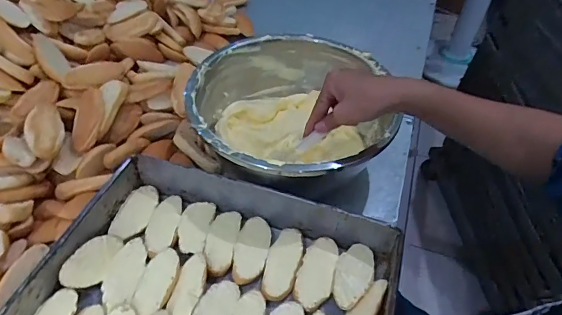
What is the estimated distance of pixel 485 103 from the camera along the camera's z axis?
43.3 cm

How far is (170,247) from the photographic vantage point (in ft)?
1.646

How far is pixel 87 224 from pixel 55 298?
0.283 ft

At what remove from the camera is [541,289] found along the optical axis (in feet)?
2.975

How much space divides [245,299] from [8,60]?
0.498 meters

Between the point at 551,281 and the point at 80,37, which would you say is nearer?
the point at 80,37

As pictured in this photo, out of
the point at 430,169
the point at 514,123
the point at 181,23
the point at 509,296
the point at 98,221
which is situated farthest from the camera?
the point at 430,169

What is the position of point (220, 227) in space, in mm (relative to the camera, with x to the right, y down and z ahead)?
(-77, 90, 526)

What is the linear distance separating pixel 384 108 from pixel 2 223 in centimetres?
44.8

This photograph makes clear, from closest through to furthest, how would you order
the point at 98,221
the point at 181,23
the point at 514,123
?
the point at 514,123 < the point at 98,221 < the point at 181,23

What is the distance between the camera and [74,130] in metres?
0.565

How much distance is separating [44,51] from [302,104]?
398 millimetres

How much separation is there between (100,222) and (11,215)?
94mm

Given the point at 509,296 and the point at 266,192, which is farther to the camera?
the point at 509,296

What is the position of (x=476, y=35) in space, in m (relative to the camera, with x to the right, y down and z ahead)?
(0.952, -0.594, 2.011)

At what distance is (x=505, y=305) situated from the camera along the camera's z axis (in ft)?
3.423

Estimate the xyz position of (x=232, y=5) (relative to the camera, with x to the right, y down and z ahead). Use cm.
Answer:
(-11.1, -35.1, 95.2)

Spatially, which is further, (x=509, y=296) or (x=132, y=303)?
(x=509, y=296)

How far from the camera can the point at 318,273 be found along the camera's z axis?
49.3 centimetres

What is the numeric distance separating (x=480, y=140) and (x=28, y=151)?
536mm

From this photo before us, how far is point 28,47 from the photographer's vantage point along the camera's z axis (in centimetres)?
62.9

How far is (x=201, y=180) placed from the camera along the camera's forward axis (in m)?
0.536

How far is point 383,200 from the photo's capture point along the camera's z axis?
601mm
